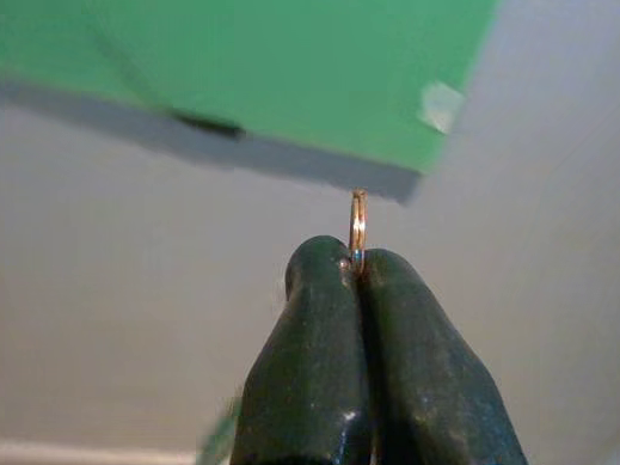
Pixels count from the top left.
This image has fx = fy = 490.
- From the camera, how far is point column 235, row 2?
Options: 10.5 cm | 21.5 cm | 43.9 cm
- 43.9 cm
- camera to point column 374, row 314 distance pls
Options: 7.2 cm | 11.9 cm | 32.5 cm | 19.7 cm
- 7.2 cm
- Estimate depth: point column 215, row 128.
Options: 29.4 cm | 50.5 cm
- 50.5 cm
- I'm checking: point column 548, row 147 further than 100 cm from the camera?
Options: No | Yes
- No
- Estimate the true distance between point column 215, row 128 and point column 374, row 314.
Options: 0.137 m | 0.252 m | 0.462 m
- 0.462 m
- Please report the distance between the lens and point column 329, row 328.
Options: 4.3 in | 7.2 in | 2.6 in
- 2.6 in
